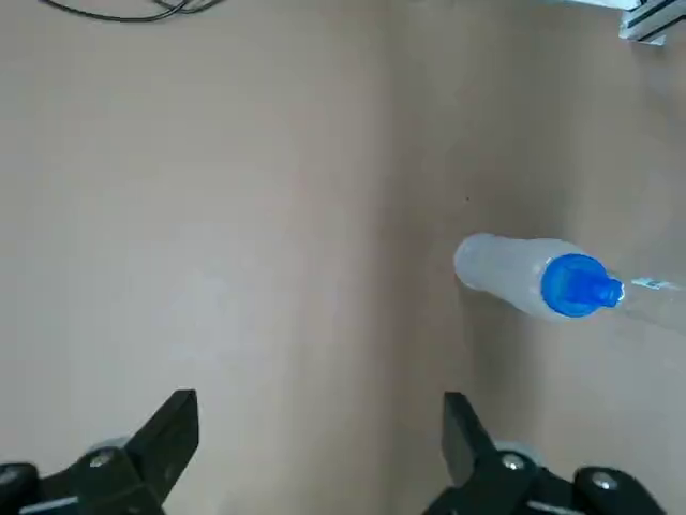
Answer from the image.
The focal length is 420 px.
pixel (88, 245) distance from lens - 23.4 inches
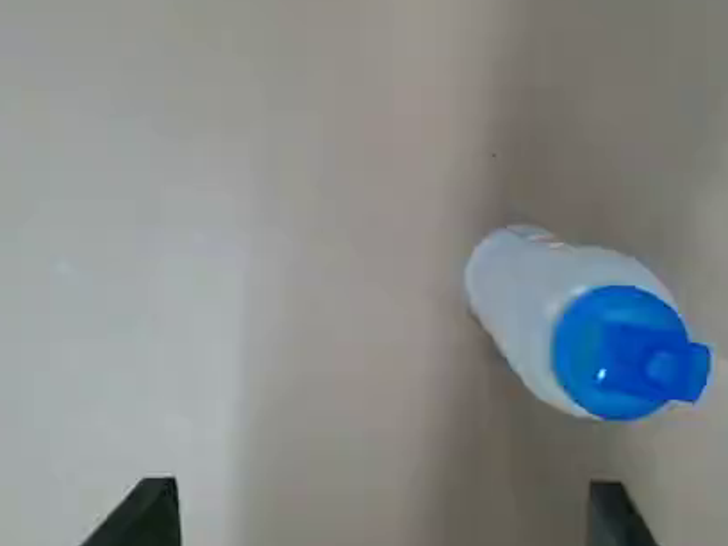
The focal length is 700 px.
pixel (678, 300) distance from lens - 21.7 inches
